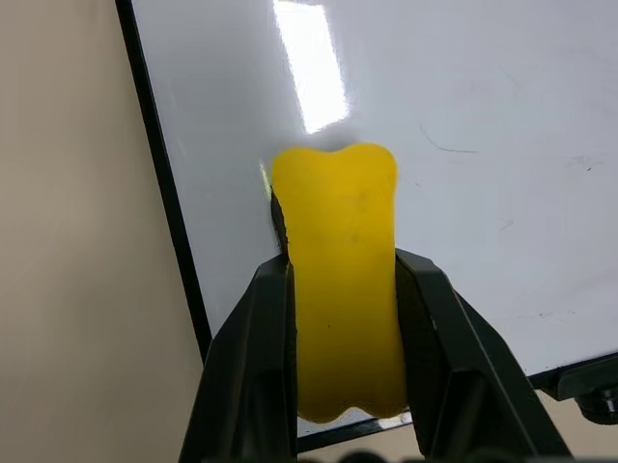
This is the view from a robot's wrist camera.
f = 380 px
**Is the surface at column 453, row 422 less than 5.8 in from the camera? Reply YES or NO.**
YES

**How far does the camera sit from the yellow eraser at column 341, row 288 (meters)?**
0.085 m

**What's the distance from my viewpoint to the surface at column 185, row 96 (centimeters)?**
10.6 cm

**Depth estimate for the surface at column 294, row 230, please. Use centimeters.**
8.7 cm

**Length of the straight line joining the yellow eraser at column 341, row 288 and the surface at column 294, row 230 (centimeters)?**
1.7 cm

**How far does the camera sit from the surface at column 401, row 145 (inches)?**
4.6 in

